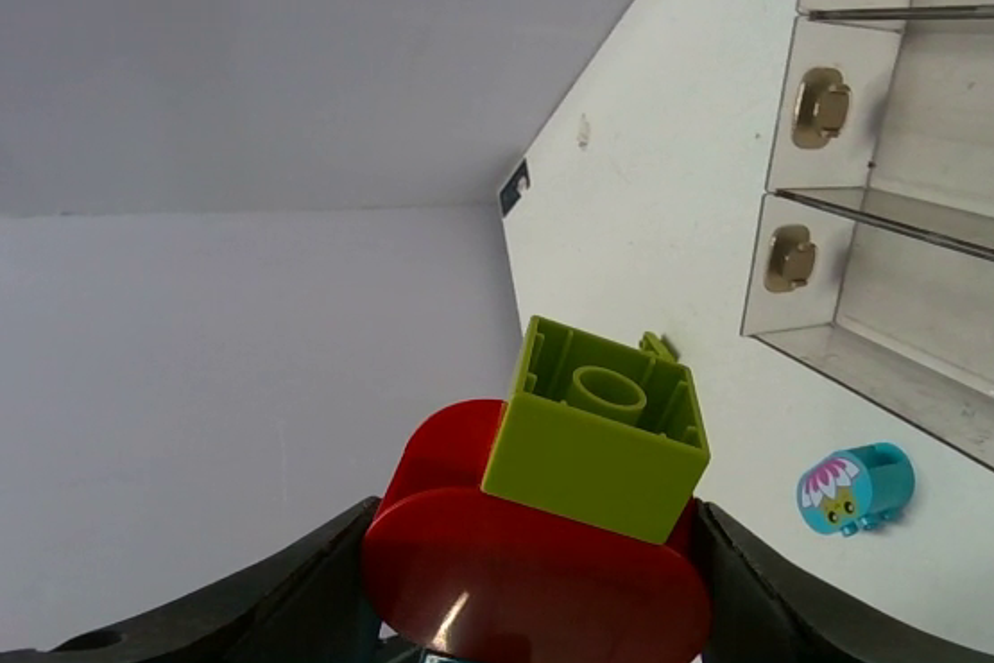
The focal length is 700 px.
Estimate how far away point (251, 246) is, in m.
0.848
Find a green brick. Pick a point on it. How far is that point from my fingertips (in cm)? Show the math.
Where the fingertips would meet: pixel (543, 517), depth ~ 14.9 cm
Green brick: pixel (602, 447), depth ~ 10.5 cm
Forward = object depth - fingertip depth = 10.5 - 14.9 = -4.4 cm
Right of the fingertips ~ 1.1 cm
Down from the fingertips ~ -1.5 cm
Distance = sqrt(forward**2 + right**2 + down**2) = sqrt((-4.4)**2 + 1.1**2 + (-1.5)**2) = 4.8 cm
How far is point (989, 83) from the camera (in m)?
0.311
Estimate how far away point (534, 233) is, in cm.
83.2
